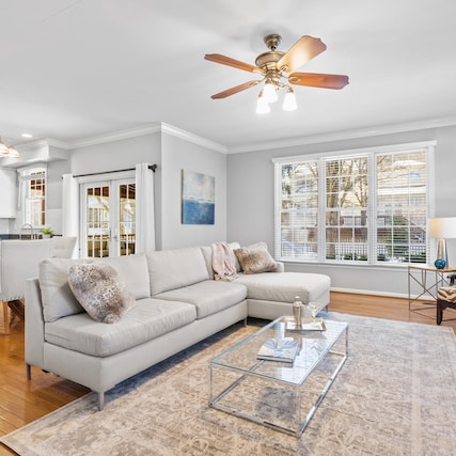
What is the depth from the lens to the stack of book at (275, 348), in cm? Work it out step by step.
Edges: (260, 347), (298, 351)
Actual size parallel to the image plane ~ 25.3 cm
Size in the image = sqrt((298 - 260)**2 + (351 - 347)**2) = 38 px
Focal length ~ 330 px
Distance = focal length * actual size / size in the image = 330 * 25.3 / 38 = 219.7 cm
